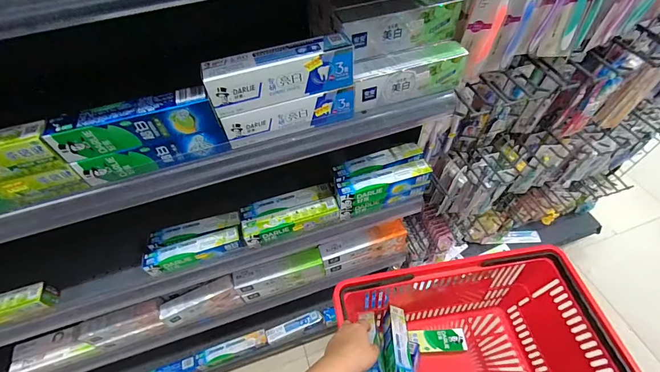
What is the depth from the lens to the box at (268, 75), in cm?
41.6
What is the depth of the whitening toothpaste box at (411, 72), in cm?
48.7
